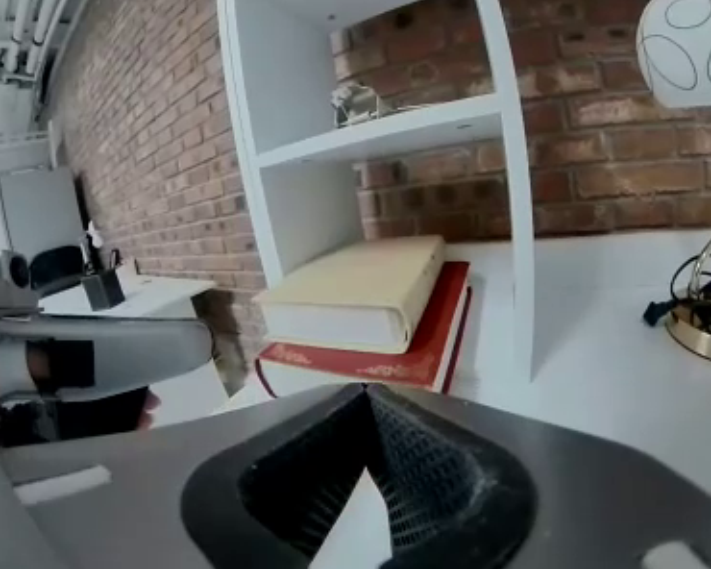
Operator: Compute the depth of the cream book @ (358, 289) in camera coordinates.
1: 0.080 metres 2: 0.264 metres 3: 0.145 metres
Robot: 2
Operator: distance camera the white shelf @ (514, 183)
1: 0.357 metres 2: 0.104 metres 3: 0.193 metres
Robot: 3
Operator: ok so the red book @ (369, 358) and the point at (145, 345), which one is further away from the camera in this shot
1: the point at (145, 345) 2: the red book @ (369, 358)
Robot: 2
